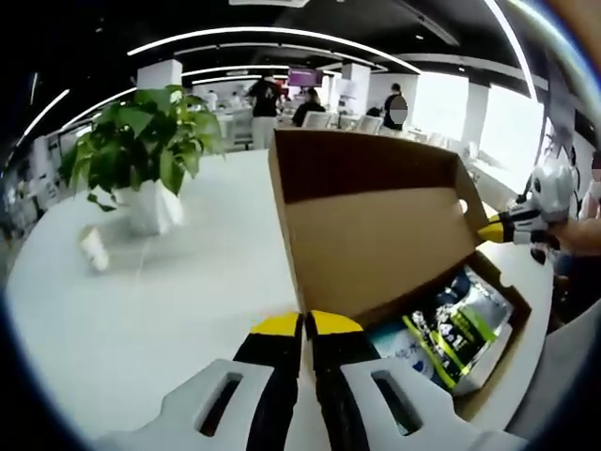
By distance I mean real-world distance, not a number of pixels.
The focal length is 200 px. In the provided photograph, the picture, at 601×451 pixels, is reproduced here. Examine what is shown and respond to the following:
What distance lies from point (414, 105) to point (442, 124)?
1.06m

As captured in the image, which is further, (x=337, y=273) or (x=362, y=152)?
(x=362, y=152)

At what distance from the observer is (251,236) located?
370 mm

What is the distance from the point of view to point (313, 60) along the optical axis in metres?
4.97

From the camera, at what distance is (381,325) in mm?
193

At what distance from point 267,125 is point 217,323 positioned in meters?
2.75

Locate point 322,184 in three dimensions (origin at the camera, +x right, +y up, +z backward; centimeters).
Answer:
(1.5, 4.0, -19.5)

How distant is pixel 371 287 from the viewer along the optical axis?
16.9cm

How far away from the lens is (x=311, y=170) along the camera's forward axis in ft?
0.61

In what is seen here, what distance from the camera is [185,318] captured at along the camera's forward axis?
0.702 feet

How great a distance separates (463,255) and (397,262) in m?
0.14

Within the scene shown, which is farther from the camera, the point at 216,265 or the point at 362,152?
the point at 216,265

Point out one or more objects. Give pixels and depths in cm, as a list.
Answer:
- white tabletop (168, 311): 21.5 cm

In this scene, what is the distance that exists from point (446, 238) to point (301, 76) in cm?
344.7

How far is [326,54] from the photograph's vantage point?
4.37 meters

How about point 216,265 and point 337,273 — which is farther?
point 216,265

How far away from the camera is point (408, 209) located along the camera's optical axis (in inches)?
8.58

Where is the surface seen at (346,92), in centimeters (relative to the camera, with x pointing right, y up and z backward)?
(79.1, 263.6, -328.1)
